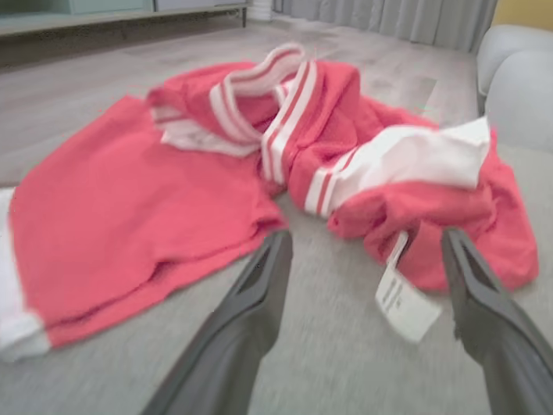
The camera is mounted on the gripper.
**Need depth of pixel (543, 211) from the camera.**
26.2 cm

**Need depth of pixel (524, 291) from the camera.**
19.7 cm

**Need depth of pixel (228, 235) from the camera.**
23.8 cm

**Need depth of pixel (477, 30) from the camera.**
305.6 cm

